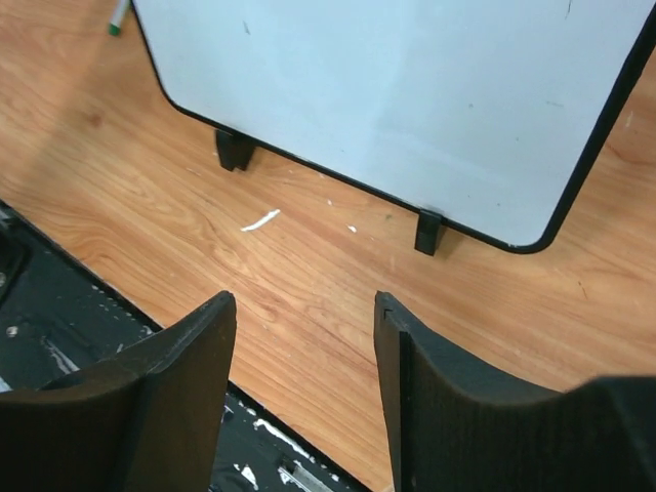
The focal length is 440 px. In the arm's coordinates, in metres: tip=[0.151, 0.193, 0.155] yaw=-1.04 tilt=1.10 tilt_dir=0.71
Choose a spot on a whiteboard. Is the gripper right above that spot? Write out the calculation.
Whiteboard: pixel (436, 96)
Where the gripper would land: (388, 316)
Offset right in the image ~ 0.043 m
Offset up in the image ~ 0.099 m
Image right, in the arm's axes = (cos(yaw), sin(yaw)) = (cos(-1.04), sin(-1.04)) = (0.506, -0.862)
Image up, in the arm's axes = (-sin(yaw), cos(yaw)) = (0.862, 0.506)
Move = offset right * image right + offset up * image up = 0.043 * (0.506, -0.862) + 0.099 * (0.862, 0.506) = (0.107, 0.013) m
Target = tip + move = (0.151, 0.193) + (0.107, 0.013) = (0.258, 0.206) m
Length of the move = sqrt(0.107**2 + 0.013**2) = 0.108 m
Lined up (within 0.02 m)? 0.108 >= 0.02, so no
